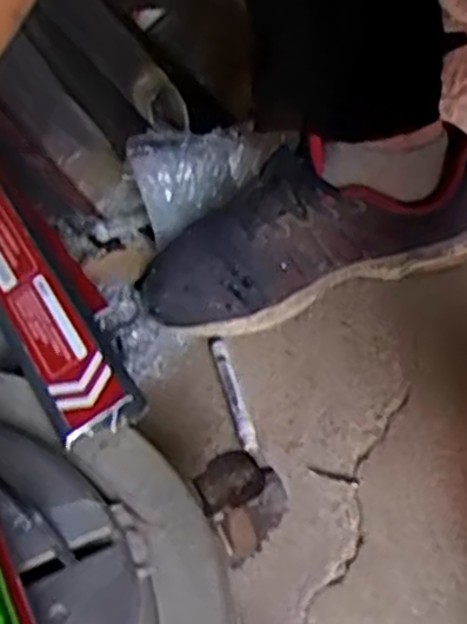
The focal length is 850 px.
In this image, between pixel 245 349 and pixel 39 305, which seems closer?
pixel 39 305

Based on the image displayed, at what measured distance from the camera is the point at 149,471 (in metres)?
0.489

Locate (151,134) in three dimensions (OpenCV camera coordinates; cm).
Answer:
(-6.9, -14.6, 73.4)

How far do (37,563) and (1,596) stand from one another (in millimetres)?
54

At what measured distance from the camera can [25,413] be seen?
51.4 cm

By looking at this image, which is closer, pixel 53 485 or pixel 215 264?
pixel 53 485

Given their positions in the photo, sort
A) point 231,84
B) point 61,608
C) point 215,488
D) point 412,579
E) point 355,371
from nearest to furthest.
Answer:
point 61,608 < point 215,488 < point 412,579 < point 355,371 < point 231,84

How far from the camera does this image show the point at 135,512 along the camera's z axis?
18.18 inches

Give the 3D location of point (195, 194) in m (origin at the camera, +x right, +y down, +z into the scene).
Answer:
(-0.030, -0.093, 0.705)

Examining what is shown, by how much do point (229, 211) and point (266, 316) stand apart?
8.9 cm

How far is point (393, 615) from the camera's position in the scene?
51.2 centimetres

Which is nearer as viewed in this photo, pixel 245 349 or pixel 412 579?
pixel 412 579

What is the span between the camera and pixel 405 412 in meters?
0.613

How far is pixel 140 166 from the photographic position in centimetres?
68.4

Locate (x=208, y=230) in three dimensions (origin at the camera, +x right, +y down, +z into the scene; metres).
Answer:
(-0.019, -0.063, 0.685)

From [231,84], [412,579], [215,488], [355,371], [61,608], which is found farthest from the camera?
[231,84]

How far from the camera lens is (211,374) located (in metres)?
0.643

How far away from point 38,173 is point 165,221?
12.7cm

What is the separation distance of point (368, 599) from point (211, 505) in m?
0.139

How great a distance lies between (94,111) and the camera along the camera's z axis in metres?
0.774

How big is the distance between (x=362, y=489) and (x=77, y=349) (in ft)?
0.709

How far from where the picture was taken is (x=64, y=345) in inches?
20.12

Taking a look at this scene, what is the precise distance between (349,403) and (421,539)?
115mm
